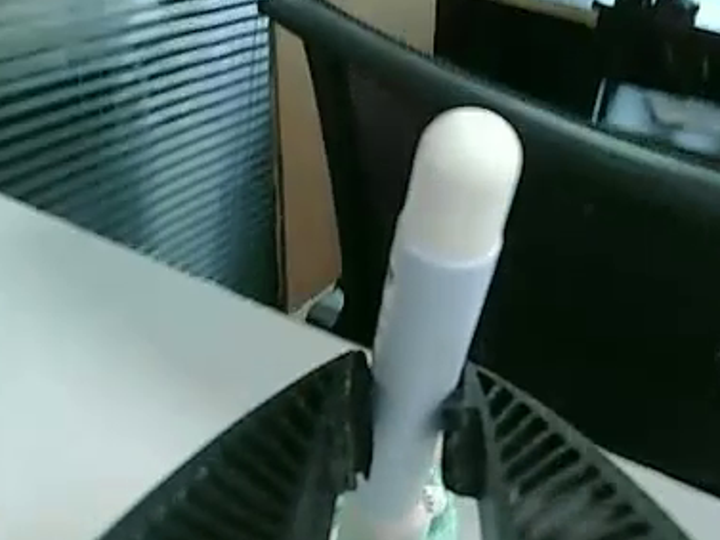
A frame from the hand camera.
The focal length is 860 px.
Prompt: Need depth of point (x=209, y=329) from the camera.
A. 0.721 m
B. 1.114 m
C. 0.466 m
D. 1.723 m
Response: C

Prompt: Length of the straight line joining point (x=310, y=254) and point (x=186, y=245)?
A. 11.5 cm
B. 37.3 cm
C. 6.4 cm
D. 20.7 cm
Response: D

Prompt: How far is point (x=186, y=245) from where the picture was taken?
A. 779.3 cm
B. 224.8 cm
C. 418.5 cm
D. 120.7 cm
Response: D

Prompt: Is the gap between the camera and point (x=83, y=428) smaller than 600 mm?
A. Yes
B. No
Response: A

